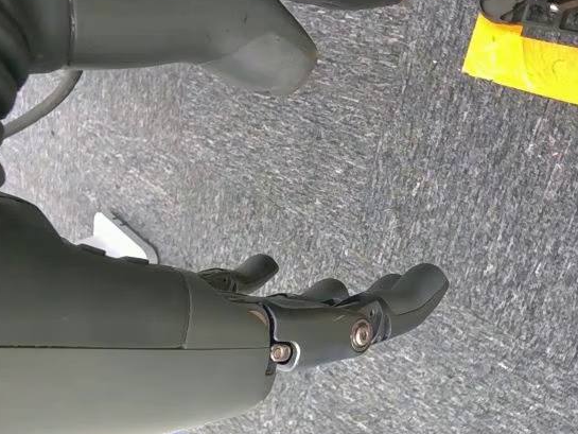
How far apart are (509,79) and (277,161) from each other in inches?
12.28

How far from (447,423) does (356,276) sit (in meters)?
0.200

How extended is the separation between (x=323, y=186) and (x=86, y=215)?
0.616m

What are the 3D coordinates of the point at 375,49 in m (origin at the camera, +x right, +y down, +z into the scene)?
(0.102, -0.195, 0.522)

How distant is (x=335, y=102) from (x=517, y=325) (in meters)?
0.329

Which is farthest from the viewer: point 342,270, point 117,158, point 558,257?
point 117,158

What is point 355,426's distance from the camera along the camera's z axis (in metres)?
0.605

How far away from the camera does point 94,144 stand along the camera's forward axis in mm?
932

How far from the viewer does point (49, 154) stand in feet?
3.500

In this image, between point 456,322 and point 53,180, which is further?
point 53,180

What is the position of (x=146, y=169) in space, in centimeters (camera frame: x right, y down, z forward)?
(-25.1, -8.5, 83.0)

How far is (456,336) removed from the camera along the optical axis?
50.1 centimetres

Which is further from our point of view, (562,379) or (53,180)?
(53,180)

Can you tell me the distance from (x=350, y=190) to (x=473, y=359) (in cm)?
24.0

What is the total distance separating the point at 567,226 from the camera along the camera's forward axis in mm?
416

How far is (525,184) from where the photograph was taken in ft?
1.432

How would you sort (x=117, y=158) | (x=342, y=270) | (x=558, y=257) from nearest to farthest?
(x=558, y=257), (x=342, y=270), (x=117, y=158)

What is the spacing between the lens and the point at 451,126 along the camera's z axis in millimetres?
477

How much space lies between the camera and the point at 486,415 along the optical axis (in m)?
0.490

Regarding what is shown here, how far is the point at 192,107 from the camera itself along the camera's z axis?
73.2cm

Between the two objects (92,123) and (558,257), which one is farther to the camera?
(92,123)

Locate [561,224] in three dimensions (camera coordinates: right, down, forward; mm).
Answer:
(263, 7, 420)

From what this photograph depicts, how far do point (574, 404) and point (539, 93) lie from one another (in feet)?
1.011
